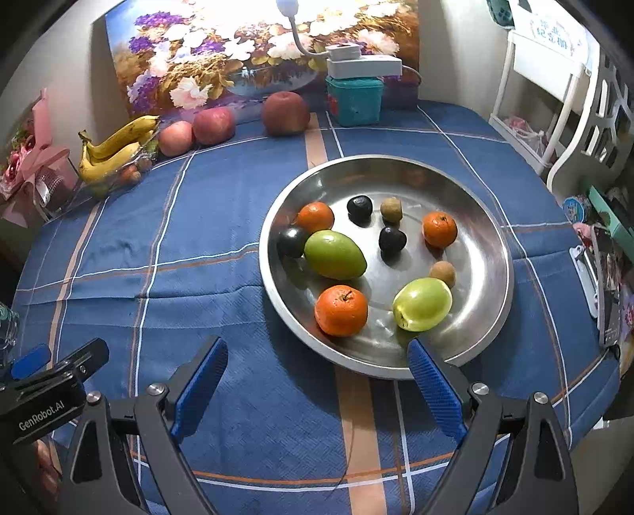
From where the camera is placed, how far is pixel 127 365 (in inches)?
7.00

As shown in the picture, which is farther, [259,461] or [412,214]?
[412,214]

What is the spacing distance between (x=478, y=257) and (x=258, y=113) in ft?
1.401

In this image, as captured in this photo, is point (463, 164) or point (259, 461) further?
point (463, 164)

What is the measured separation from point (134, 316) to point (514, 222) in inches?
18.30

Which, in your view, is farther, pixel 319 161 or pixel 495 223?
pixel 319 161

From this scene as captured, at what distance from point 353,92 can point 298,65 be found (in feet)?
0.411

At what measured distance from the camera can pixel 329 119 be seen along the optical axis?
1.205ft

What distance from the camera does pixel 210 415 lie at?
15.7cm

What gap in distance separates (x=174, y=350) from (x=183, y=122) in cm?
38.0

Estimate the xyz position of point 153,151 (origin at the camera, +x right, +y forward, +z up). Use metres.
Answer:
(-0.300, 0.334, 0.224)

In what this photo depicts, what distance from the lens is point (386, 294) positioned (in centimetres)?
20.2

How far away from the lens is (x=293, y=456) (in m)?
0.140

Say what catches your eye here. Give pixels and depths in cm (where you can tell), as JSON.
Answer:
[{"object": "white chair", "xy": [566, 165]}, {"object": "blue checked tablecloth", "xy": [198, 277], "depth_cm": 22.3}, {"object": "flower painting", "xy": [246, 48]}, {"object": "teal box", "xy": [355, 99], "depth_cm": 30.1}, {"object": "round steel tray", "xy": [487, 238], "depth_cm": 19.8}]

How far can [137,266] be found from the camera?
0.237 m

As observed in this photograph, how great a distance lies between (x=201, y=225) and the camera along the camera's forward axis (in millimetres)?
257

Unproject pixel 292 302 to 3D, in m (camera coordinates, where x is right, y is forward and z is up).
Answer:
(-0.018, 0.183, -0.023)

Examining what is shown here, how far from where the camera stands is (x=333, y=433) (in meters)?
0.149
